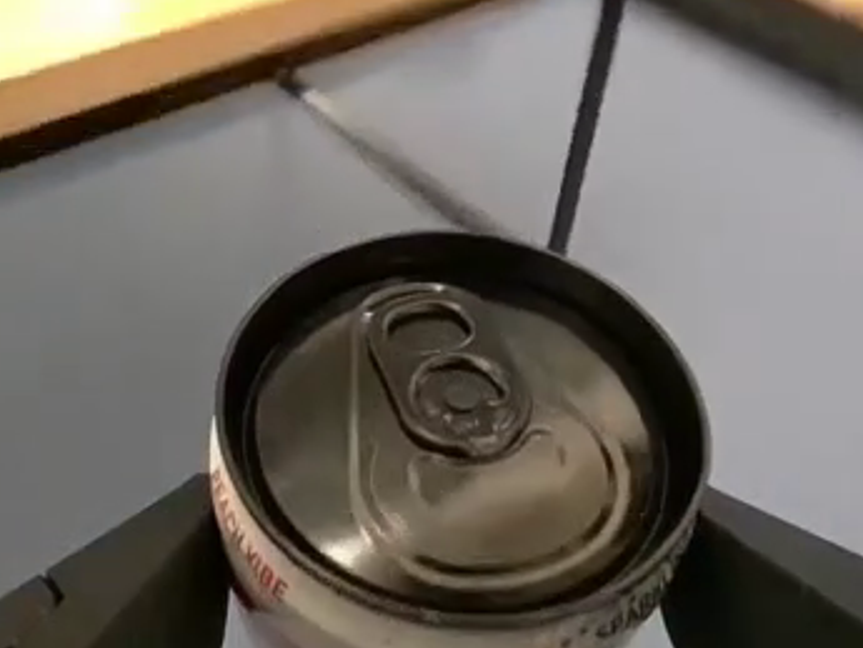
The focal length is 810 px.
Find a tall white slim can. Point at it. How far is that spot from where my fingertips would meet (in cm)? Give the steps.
Where the fingertips would meet: at (443, 509), depth: about 11.0 cm
Tall white slim can: at (454, 514), depth: about 8.1 cm
Forward = object depth - fingertip depth = 8.1 - 11.0 = -2.9 cm
Right of the fingertips: about -0.2 cm
Down from the fingertips: about -0.5 cm
Total distance = sqrt(forward^2 + right^2 + down^2) = sqrt((-2.9)^2 + (-0.2)^2 + (-0.5)^2) = 2.9 cm
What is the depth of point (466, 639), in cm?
7.5
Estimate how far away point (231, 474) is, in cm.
8.1
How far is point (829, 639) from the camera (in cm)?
6.9
